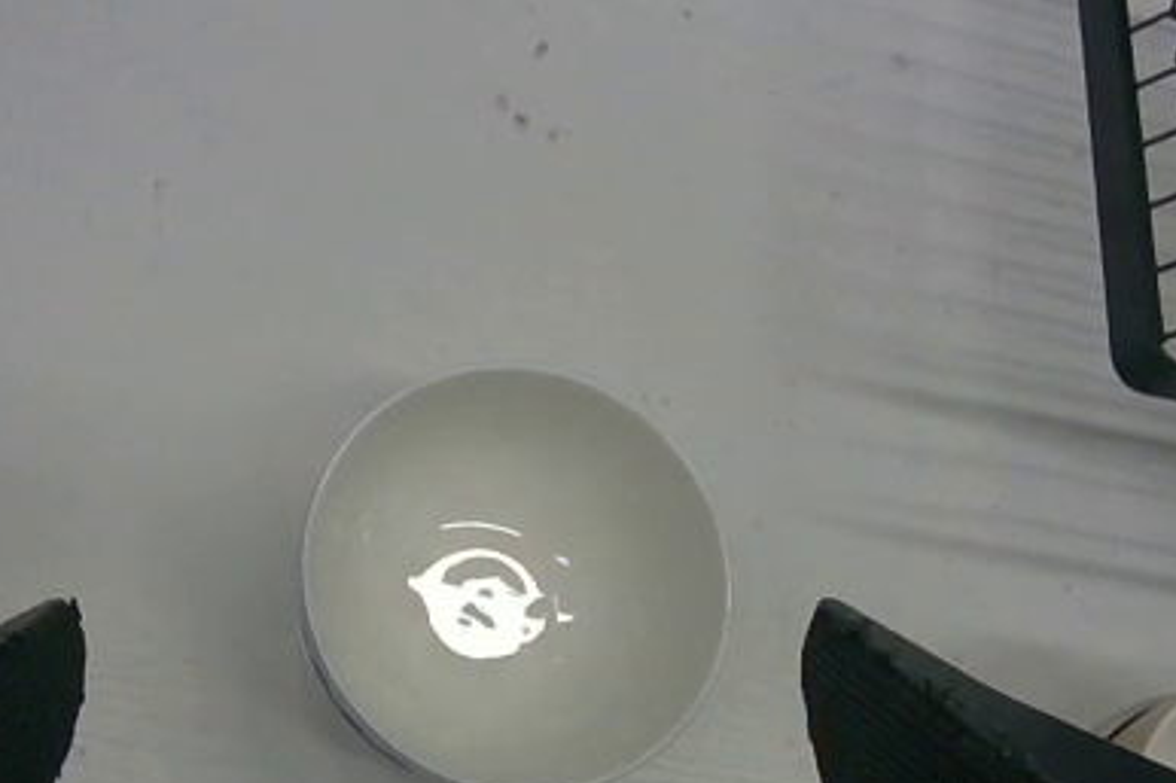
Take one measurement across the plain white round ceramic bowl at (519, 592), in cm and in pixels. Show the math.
True span ~ 11.6 cm
Opposite edges: (303, 583), (726, 583)
Apparent span = 726 - 303 = 423 px
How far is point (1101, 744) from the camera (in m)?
0.10
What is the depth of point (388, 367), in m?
0.42
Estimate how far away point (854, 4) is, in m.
0.53
